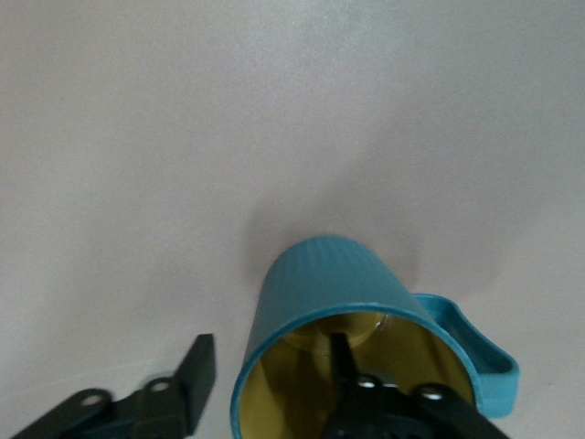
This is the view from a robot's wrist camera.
<question>Is the camera closer to the spot at pixel (x=247, y=107) than to the spot at pixel (x=167, y=394)?</question>
<answer>no</answer>
<question>Along the viewing direction, how far away is the spot at pixel (x=115, y=156) (mm)?</question>
<answer>approx. 193 millimetres</answer>
<question>the depth at the spot at pixel (x=568, y=385) (mm)?</question>
<answer>approx. 221 millimetres</answer>
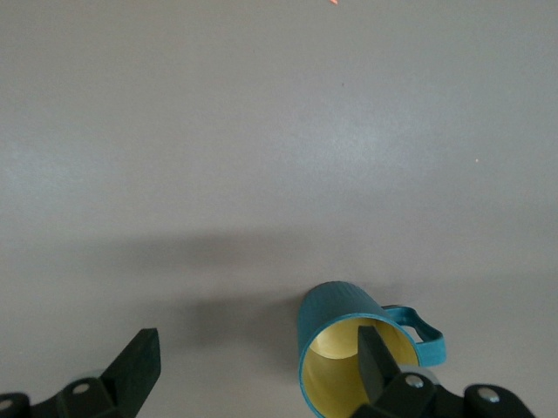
<question>Is the camera closer to the spot at pixel (x=320, y=335) than to the cup at (x=336, y=300)?</question>
<answer>no</answer>
<question>Along the viewing direction, how far away is the spot at pixel (x=119, y=104) (mm)?</question>
<answer>approx. 303 millimetres</answer>
<question>the depth at the spot at pixel (x=185, y=189) (mm)?</question>
<answer>approx. 306 millimetres</answer>
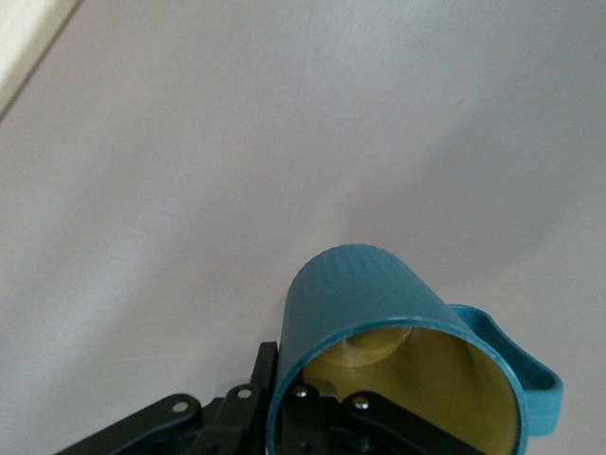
<question>Is the camera closer to the dark teal cup at (x=379, y=303) than to the spot at pixel (x=543, y=28)?</question>
<answer>yes</answer>
<question>Along the viewing direction, how far away is the spot at pixel (x=360, y=270) (mm)?</question>
<answer>approx. 157 millimetres</answer>
<question>the depth at the spot at pixel (x=481, y=198) (mm)?</question>
<answer>approx. 256 millimetres</answer>
